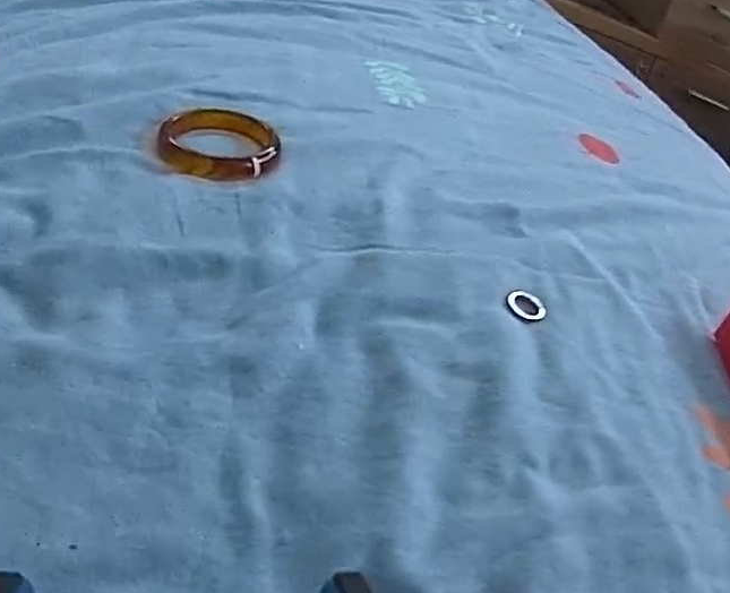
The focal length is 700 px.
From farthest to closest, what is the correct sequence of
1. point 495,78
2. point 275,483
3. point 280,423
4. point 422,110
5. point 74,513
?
point 495,78 → point 422,110 → point 280,423 → point 275,483 → point 74,513

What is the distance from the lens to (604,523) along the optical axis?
0.293 m

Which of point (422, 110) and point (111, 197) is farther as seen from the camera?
point (422, 110)

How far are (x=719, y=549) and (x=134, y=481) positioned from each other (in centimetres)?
28.5

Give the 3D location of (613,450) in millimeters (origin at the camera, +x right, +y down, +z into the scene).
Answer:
(127, 70, 327)

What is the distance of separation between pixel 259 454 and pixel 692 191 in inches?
21.51

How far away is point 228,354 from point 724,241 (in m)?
0.479

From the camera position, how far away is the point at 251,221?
0.374 metres

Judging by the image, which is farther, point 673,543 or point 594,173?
point 594,173

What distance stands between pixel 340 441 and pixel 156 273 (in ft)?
0.400

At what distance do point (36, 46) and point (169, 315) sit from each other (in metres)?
0.314

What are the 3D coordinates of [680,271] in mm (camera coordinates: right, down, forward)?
(246, -27, 500)

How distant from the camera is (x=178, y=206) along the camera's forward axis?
36.7 centimetres

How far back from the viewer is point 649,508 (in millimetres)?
308

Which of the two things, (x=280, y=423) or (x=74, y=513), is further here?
(x=280, y=423)

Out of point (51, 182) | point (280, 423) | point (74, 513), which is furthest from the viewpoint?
point (51, 182)

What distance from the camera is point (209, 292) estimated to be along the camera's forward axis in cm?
32.7

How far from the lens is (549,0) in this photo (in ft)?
5.263

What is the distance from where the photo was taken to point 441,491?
0.282m

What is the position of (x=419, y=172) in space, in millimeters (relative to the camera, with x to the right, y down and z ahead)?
(39, -83, 466)

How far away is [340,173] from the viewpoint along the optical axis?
0.435 meters

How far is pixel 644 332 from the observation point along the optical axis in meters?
0.415

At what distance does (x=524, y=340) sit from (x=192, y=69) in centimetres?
31.6
